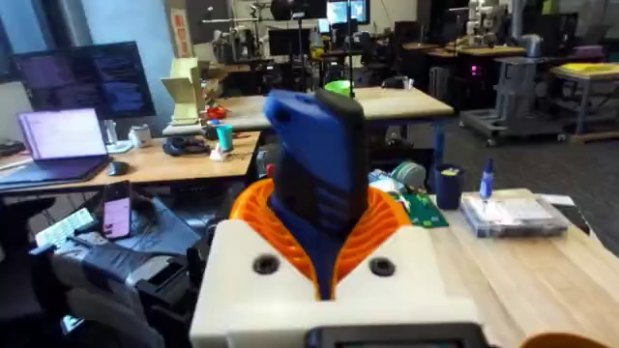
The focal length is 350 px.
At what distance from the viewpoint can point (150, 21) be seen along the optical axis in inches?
96.15

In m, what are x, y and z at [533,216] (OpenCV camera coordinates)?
(0.467, 0.100, 0.752)

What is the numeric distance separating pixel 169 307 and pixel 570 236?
0.752m

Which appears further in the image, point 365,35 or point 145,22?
point 365,35

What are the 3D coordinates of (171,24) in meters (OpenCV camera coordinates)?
(-1.028, -1.047, 2.559)

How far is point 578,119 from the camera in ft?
11.160

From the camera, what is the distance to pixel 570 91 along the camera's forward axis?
148.60 inches

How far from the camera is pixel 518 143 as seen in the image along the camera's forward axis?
3.460 m

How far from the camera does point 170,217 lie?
0.897 m

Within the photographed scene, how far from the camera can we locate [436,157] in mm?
2285

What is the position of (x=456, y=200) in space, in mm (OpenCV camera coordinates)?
(343, 76, 847)

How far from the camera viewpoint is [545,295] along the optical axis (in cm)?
57.1

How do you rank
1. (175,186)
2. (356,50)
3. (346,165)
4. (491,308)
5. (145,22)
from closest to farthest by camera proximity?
(346,165) → (491,308) → (175,186) → (145,22) → (356,50)

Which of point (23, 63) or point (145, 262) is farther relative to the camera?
point (23, 63)

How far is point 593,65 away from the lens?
11.554ft

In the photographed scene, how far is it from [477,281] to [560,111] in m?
4.145

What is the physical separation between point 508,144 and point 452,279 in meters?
3.313

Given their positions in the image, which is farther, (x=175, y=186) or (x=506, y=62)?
(x=506, y=62)

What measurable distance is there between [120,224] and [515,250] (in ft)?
2.862

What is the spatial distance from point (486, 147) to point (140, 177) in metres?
3.145

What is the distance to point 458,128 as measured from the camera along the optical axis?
13.486ft

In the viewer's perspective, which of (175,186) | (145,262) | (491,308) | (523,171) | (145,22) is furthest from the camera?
(523,171)

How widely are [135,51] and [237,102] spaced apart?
1.098 metres
